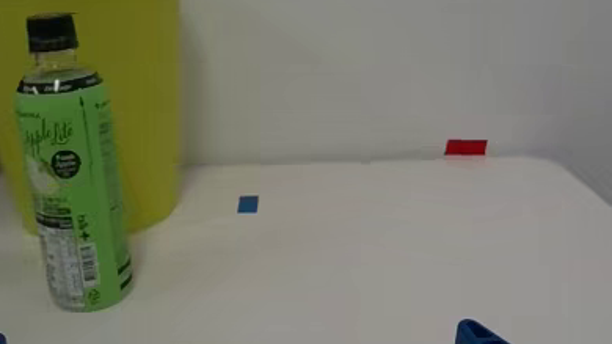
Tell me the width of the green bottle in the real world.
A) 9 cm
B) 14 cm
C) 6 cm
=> C
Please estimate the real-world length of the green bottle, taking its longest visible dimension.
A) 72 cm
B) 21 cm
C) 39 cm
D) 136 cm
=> B
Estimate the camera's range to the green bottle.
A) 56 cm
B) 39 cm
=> B
